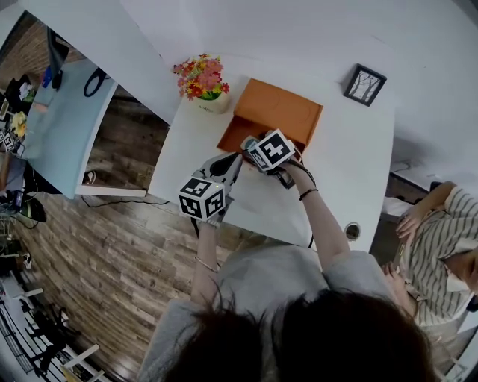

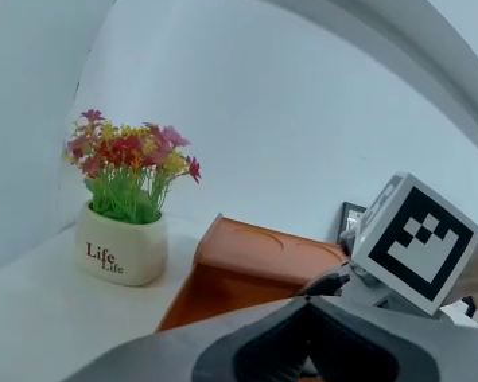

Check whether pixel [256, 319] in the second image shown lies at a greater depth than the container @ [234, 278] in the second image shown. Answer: nope
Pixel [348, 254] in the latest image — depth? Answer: 6.1 in
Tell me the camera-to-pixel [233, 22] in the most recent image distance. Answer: 16.7 in
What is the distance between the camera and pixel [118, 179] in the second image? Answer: 8.9 in
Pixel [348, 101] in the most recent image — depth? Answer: 18.3 in
